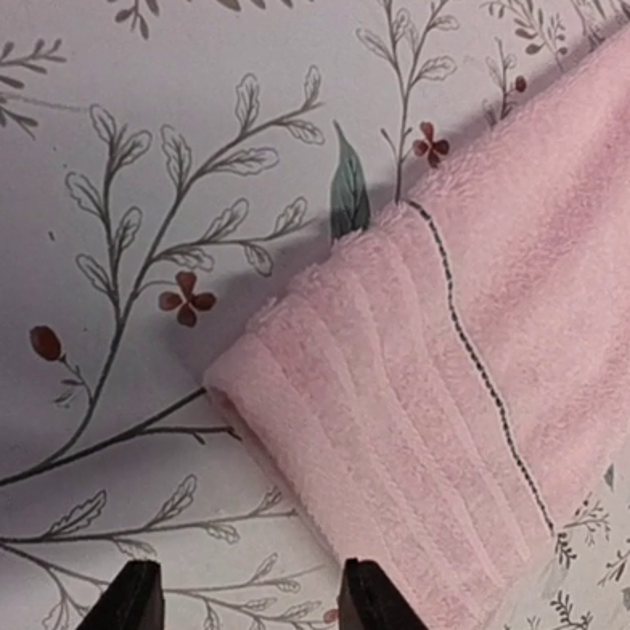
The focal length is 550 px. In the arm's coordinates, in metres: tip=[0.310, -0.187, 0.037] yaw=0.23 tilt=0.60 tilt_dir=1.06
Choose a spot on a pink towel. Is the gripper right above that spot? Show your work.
Pink towel: pixel (442, 383)
Spot straight below the gripper: (192, 520)
Offset right in the picture ≈ 0.074 m
Offset up in the picture ≈ 0.030 m
Picture right, in the arm's axes = (cos(yaw), sin(yaw)) = (cos(0.23), sin(0.23)) = (0.974, 0.228)
Picture up, in the arm's axes = (-sin(yaw), cos(yaw)) = (-0.228, 0.974)
Move = offset right * picture right + offset up * picture up = 0.074 * (0.974, 0.228) + 0.030 * (-0.228, 0.974) = (0.065, 0.046) m
Goal = tip + move = (0.310, -0.187) + (0.065, 0.046) = (0.375, -0.141) m
Distance to move = sqrt(0.065^2 + 0.046^2) = 0.080 m
Lined up (within 0.02 m)? 0.080 >= 0.02, so no
